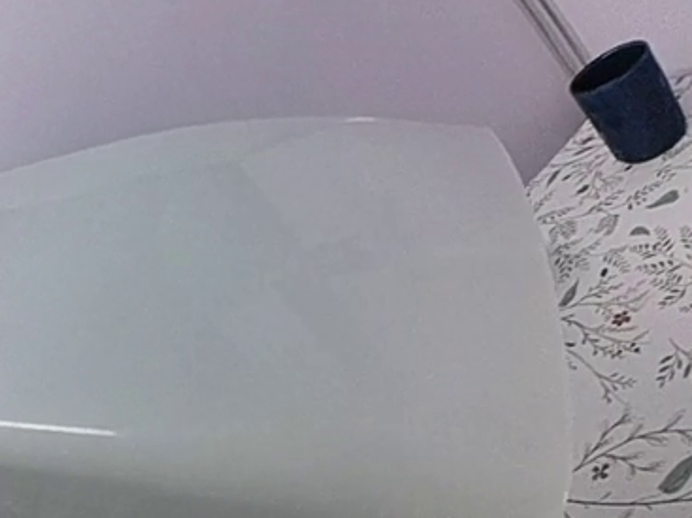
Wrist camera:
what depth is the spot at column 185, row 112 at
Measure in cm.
Roughly 63.2 centimetres.
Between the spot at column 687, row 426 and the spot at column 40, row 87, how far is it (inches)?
Close to 24.2 inches.
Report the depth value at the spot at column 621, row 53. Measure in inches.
Estimated at 22.4 inches.
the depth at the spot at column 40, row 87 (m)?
Approximately 0.576 metres.
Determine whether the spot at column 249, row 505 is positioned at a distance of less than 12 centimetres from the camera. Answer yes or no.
yes
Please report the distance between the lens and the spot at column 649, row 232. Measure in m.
Its depth is about 0.473 metres.
